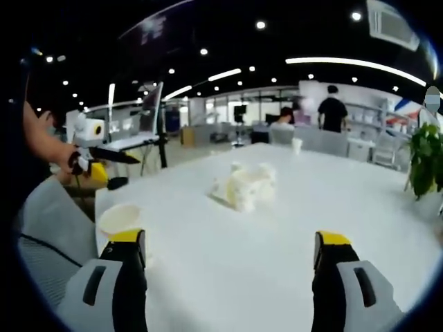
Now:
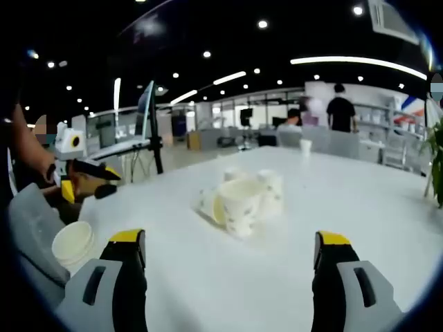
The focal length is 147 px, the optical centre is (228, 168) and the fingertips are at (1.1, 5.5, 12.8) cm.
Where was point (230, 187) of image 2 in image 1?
[238, 175]
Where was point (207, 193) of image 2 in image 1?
[220, 180]
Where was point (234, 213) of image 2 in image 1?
[243, 194]
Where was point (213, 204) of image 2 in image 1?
[226, 187]
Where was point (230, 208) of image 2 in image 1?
[241, 190]
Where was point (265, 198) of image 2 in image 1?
[264, 188]
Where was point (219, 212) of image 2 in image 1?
[231, 194]
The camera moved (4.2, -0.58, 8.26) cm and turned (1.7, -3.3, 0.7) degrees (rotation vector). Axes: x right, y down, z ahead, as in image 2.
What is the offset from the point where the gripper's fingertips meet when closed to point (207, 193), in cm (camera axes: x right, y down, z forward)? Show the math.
Match in image 1: (220, 180)
Lens distortion: small
Corrected for the turn = (220, 180) rotated by (-1.7, 3.3, -0.7) degrees = (229, 184)
Shift in x = 229 - 207 = 22 px
Pixels from centre = 229 - 228 = 1 px
Depth = (focal length * move right - pixels from centre * move ahead) / shift = (147 * 4.2 - 1 * 8.26) / 22 = (617.4 - 8.26) / 22 = 609.14 / 22 = 27.7 cm
Right of the camera = (x - centre x) * depth / focal length = (207 - 228) * 27.7 / 147 = -4.0 cm
Down from the camera = (y - centre y) * depth / focal length = (193 - 168) * 27.7 / 147 = 4.7 cm
From the fingertips = (right, down, depth) - fingertips = (-4.0, 4.7, 27.7) - (1.1, 5.5, 12.8) = (-5.1, -0.8, 14.9) cm
Would the fingertips close on that exact spot? no
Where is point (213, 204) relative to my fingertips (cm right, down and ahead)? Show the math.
Match in image 1: (226, 187)
Lens distortion: small
Corrected for the turn = (226, 187) rotated by (-1.7, 3.3, -0.7) degrees = (235, 191)
Shift in x = 235 - 213 = 22 px
Pixels from centre = 235 - 228 = 7 px
Depth = (focal length * move right - pixels from centre * move ahead) / shift = (147 * 4.2 - 7 * 8.26) / 22 = (617.4 - 57.82) / 22 = 559.58 / 22 = 25.4 cm
Right of the camera ~ -2.6 cm
Down from the camera ~ 6.4 cm
From the fingertips = (right, down, depth) - fingertips = (-2.6, 6.4, 25.4) - (1.1, 5.5, 12.8) = (-3.7, 0.9, 12.6) cm
Would the fingertips close on that exact spot? no
